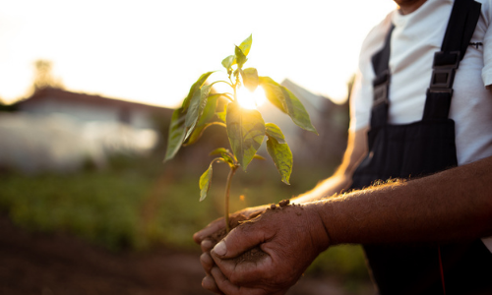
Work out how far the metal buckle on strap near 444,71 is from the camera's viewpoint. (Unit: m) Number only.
0.638

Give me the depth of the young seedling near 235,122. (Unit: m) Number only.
0.573

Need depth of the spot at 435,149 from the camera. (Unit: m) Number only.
0.653

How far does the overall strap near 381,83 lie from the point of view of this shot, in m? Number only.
0.791

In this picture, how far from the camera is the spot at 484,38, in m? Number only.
0.606

